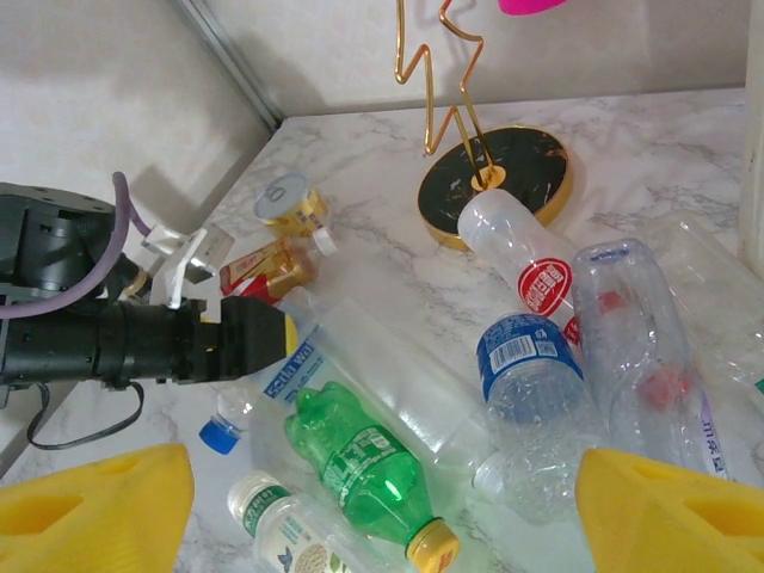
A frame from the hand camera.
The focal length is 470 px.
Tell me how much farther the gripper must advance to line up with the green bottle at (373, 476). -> Measured along the approach axis, the fingertips are short of the green bottle at (373, 476) by 155 millimetres.
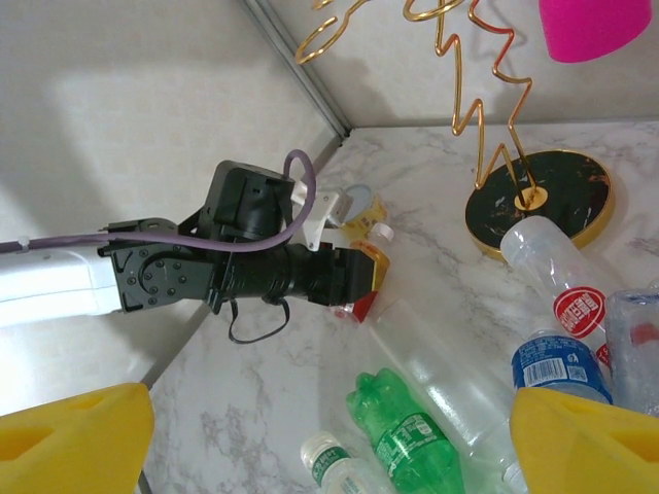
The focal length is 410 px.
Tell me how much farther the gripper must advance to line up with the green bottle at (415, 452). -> Measured along the approach axis, the fingertips are short of the green bottle at (415, 452) by 159 millimetres.
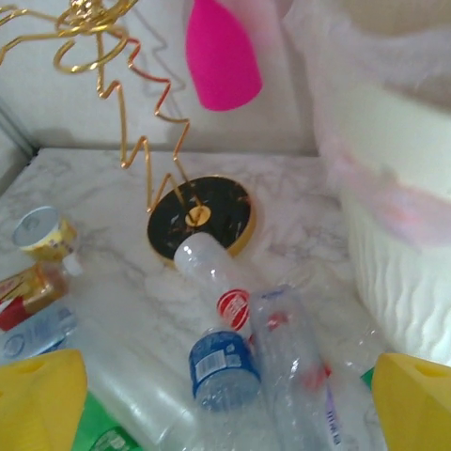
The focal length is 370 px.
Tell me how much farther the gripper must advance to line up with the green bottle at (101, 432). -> Measured along the approach axis, the fingertips are short of the green bottle at (101, 432) by 156 millimetres.
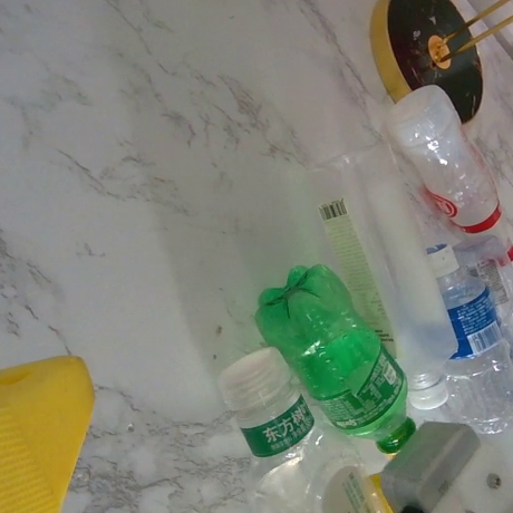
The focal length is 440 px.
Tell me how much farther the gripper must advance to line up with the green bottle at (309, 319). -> Measured along the approach axis, the fingertips are short of the green bottle at (309, 319) by 139 millimetres.
